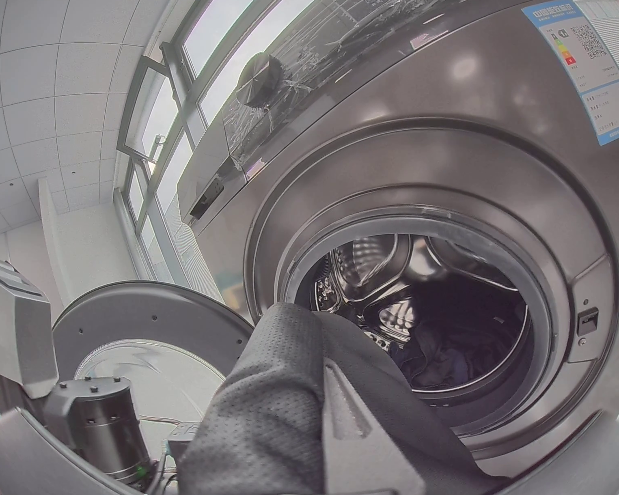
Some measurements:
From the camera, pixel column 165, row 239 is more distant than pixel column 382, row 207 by 198.8 cm.
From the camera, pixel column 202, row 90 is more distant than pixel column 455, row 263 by 82.6 cm.
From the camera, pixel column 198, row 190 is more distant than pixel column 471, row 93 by 19.4 cm.
